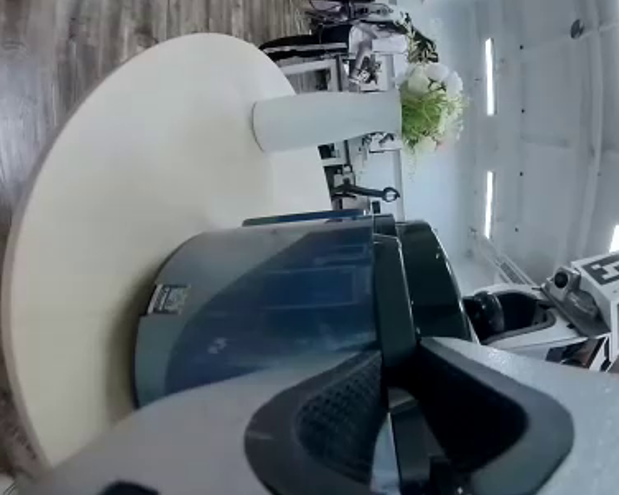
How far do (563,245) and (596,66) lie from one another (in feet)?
7.662

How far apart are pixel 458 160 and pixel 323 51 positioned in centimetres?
412.2

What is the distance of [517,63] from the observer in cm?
239.0

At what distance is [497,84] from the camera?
3030mm

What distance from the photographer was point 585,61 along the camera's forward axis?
1136mm

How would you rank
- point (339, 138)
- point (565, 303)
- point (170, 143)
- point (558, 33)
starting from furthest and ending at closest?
point (558, 33) → point (339, 138) → point (170, 143) → point (565, 303)

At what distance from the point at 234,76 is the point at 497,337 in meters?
0.455

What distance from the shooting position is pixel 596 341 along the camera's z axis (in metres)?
0.114

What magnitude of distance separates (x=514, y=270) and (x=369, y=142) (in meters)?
3.671

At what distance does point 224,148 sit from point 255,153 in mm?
90

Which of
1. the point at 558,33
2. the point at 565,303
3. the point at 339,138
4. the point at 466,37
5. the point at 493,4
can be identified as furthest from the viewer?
the point at 466,37

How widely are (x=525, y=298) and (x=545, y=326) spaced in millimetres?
60

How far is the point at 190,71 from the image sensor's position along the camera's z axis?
24.4 centimetres

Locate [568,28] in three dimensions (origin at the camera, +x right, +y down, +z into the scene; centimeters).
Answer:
(296.2, -279.1, 122.7)

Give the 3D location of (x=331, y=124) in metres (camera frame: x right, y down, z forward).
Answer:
(0.026, -0.193, 0.367)

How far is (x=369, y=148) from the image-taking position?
4737mm

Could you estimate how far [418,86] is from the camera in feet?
1.000

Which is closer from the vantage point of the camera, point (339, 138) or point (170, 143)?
point (170, 143)

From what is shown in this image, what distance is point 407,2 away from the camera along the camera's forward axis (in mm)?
3299

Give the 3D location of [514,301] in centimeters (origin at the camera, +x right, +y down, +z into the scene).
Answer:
(21.3, 6.7, 20.5)

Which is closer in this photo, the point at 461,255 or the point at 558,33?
the point at 558,33

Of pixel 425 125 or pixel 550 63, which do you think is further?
pixel 550 63

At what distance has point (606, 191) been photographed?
4.741ft
